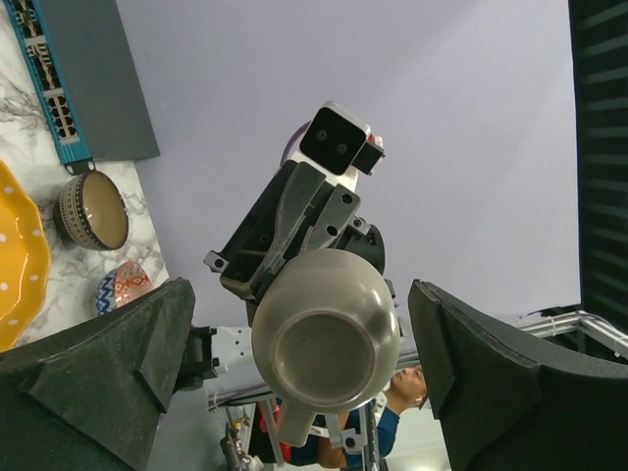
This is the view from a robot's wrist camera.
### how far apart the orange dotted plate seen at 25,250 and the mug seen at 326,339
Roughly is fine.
Best guess: 37 centimeters.

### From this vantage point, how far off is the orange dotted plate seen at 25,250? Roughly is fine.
37 centimeters from the camera.

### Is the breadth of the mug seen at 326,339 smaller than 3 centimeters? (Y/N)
N

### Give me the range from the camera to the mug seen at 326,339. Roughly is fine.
About 14 centimeters from the camera.

